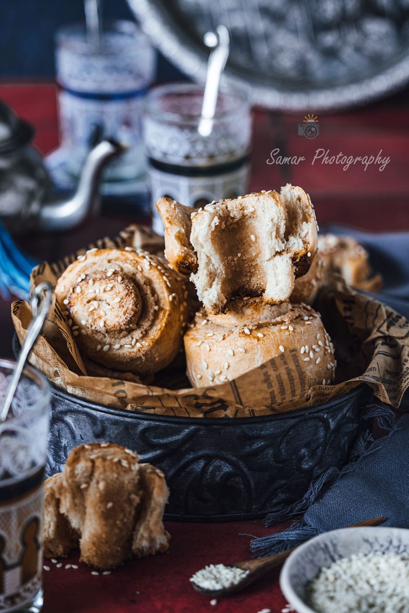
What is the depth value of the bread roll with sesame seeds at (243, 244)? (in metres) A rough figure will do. Its depth is about 0.55m.
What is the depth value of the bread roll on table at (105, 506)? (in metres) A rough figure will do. Its depth is about 0.48m.
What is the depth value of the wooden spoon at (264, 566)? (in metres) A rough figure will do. Its depth is about 0.49m.
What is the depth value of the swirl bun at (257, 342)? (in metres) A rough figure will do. Its depth is about 0.54m.
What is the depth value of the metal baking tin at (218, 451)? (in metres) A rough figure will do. Its depth is about 0.51m.
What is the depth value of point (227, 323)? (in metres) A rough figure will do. Its depth is about 0.55m.
